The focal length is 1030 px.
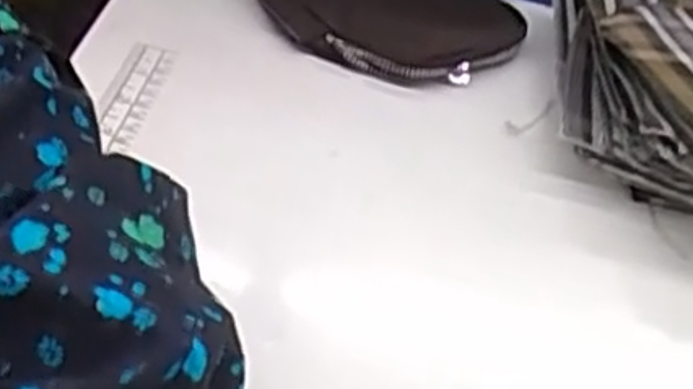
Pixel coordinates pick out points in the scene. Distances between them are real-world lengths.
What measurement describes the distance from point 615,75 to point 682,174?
0.060 metres

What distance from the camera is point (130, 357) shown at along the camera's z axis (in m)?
0.240

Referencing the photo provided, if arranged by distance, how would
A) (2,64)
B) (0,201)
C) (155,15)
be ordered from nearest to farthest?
(0,201) → (2,64) → (155,15)

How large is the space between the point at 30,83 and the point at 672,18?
0.346 metres

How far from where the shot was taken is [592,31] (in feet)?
1.713

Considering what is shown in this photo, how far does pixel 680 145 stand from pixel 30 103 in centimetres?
28.2

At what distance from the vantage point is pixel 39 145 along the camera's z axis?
1.030ft

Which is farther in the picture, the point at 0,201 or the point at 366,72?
the point at 366,72

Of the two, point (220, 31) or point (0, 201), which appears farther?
point (220, 31)

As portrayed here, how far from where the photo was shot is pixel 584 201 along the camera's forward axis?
481mm

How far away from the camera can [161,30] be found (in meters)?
0.505

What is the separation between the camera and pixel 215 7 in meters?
0.533

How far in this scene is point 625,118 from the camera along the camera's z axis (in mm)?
480

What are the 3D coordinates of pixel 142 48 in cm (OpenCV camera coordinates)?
(-10.0, -7.1, 49.4)

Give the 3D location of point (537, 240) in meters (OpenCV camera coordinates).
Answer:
(0.084, 0.020, 0.463)

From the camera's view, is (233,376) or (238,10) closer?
(233,376)

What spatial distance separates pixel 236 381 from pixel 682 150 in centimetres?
25.9

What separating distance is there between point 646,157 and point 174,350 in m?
0.289

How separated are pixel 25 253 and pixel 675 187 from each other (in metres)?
0.320

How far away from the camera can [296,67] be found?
0.511 metres

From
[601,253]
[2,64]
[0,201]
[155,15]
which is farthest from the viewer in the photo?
[155,15]

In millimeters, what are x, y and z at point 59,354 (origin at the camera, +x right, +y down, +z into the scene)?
(-69, 38, 244)

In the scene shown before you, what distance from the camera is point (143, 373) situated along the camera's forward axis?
0.785 feet
